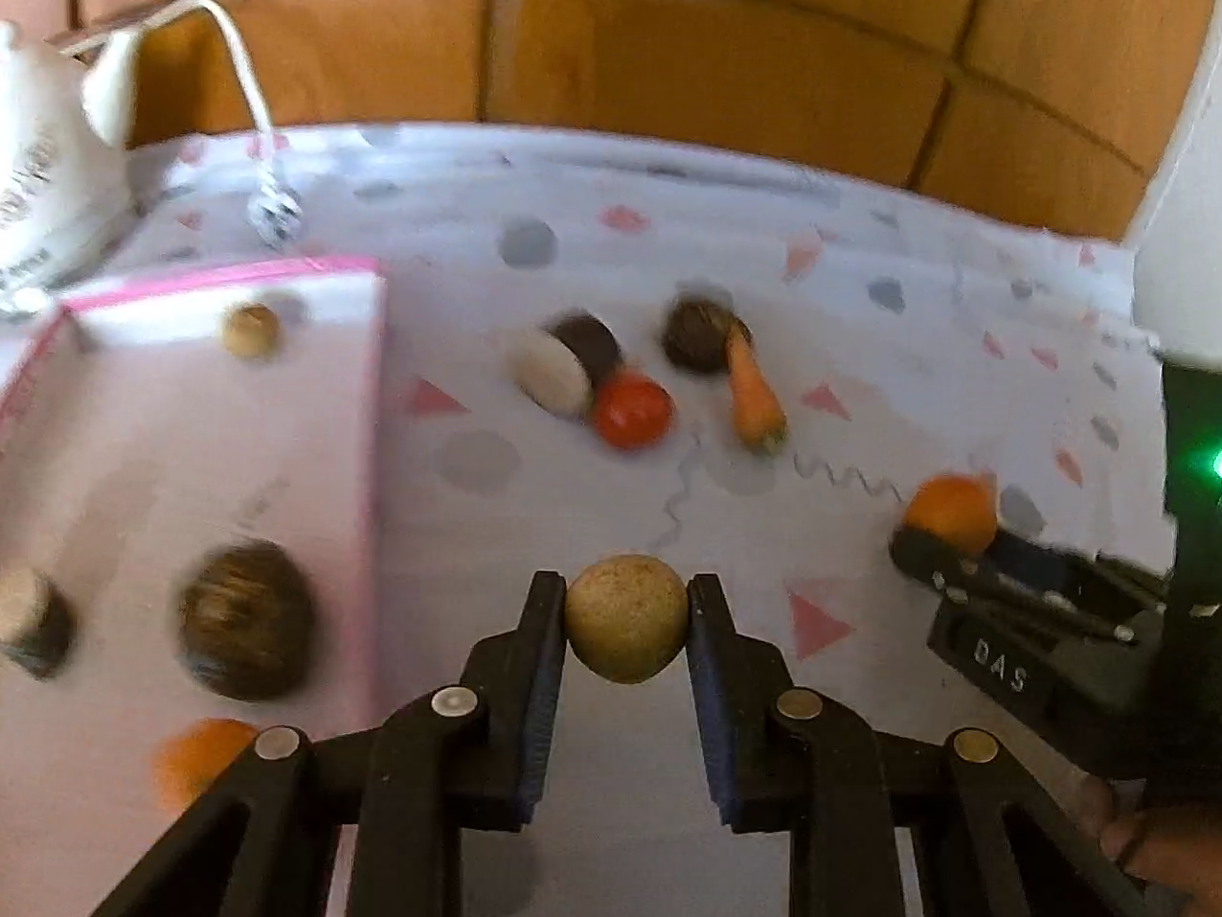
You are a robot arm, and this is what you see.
Question: If a cloth were dragged sideways across the view toward the left, which would be the final one it met, the dark round fruit near (246,611) or the small tan round fruit near (624,611)?
Answer: the dark round fruit

Question: If the robot clears objects from right to left in the image, which does it pick first, the dark round fruit near (246,611) or the small tan round fruit near (624,611)?
Answer: the small tan round fruit

